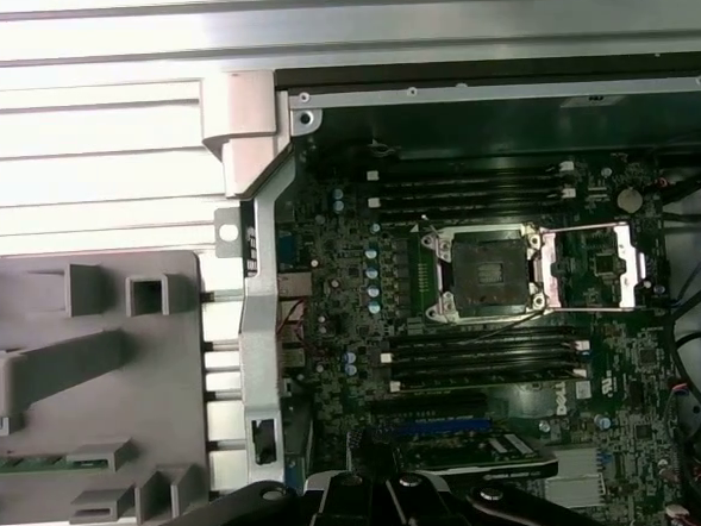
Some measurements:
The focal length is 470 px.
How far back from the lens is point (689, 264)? around 15 inches
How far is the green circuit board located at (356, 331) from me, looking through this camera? around 14 inches
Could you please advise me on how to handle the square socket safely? Avoid touching the delicate contacts in the middle, and move its levers and frame gently.
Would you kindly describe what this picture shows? It shows an opened Dell computer case with a green motherboard inside, a processor socket with its metal frame swung open, and a grey plastic part lying on a pale slatted surface to the left.
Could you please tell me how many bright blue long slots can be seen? There is one bright blue long slot.
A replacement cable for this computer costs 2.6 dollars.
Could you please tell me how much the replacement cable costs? 2.6 dollars
